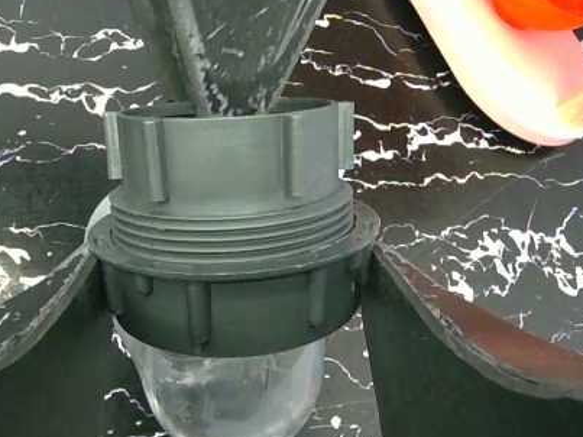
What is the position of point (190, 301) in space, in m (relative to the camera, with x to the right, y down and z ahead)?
(-0.020, 0.016, 0.110)

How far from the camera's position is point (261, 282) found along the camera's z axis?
0.11 meters

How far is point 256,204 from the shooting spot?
11.0 cm

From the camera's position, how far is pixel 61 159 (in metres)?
0.33

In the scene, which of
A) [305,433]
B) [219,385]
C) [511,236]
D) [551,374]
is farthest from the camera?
[511,236]

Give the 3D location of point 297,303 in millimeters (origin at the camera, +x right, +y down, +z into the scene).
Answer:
(1, 17, 114)

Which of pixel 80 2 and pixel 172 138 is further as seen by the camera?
pixel 80 2

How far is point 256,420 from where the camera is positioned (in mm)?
133

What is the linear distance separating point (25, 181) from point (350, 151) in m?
0.26

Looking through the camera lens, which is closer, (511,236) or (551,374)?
(551,374)

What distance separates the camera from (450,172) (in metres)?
0.47

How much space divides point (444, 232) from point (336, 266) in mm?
346

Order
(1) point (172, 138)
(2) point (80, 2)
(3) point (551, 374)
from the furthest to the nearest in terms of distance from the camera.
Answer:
1. (2) point (80, 2)
2. (1) point (172, 138)
3. (3) point (551, 374)

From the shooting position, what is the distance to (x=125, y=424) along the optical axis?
0.30 meters

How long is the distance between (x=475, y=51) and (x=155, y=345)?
1.523ft

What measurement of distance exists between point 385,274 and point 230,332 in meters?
0.04

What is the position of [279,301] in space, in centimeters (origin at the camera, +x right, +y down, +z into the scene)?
(-0.2, 1.6, 11.3)

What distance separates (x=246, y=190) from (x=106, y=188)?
0.835 feet

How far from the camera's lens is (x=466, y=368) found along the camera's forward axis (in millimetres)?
80

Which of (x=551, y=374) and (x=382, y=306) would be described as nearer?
(x=551, y=374)

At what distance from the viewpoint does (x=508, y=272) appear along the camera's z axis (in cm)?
45.9

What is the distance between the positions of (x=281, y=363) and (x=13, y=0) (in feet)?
1.12

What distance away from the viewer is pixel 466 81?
1.634 feet
